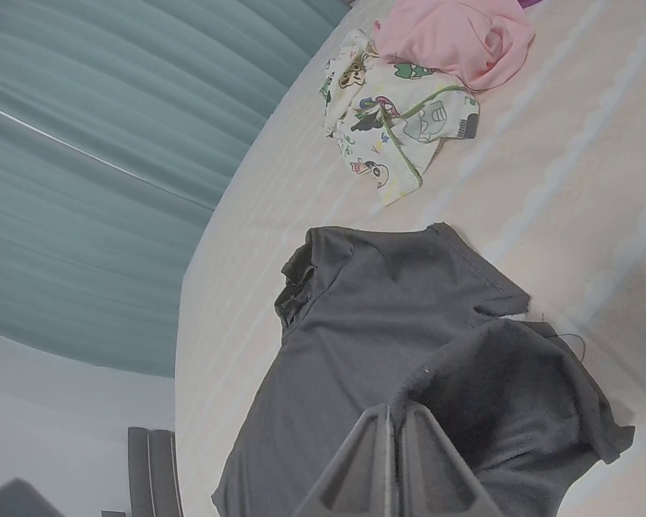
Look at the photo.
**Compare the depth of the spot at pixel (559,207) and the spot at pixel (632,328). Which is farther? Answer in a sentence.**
I'd go with the spot at pixel (559,207).

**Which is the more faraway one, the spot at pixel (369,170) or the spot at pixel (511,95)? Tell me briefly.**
Probably the spot at pixel (369,170).

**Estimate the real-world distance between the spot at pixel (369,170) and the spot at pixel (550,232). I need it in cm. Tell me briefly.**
approx 23.5 cm

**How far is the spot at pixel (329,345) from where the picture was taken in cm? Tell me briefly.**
Approximately 28.4 cm.

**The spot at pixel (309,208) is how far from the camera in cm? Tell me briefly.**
Looks like 44.3 cm.

